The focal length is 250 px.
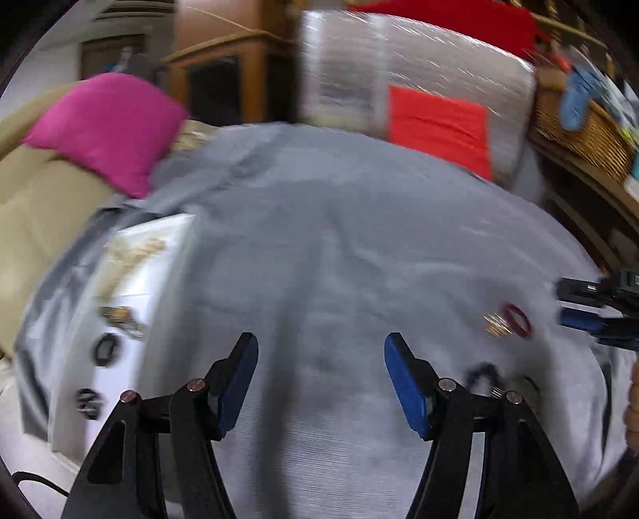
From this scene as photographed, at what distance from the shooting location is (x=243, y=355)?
0.304ft

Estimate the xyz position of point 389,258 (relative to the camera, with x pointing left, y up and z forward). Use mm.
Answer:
(-94, 21, 322)

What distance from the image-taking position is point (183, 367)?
0.643 feet

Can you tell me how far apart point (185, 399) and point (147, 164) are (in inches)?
21.21

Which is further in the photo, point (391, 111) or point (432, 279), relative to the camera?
point (391, 111)

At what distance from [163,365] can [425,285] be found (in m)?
0.307

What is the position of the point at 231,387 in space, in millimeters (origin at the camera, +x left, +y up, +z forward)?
(30, -39, 75)

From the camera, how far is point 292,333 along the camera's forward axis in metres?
0.229

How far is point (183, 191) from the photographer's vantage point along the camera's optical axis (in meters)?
0.431

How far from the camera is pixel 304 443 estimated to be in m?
0.157

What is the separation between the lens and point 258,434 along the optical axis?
0.159 meters

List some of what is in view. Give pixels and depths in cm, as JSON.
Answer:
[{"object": "white tray", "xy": [160, 288], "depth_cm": 21.1}]

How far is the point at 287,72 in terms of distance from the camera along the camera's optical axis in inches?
29.69

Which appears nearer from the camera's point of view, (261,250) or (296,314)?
(296,314)

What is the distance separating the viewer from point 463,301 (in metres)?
0.265

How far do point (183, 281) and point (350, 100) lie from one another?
3.130ft

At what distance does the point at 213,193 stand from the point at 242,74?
56.4cm

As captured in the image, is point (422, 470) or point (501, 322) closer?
point (422, 470)
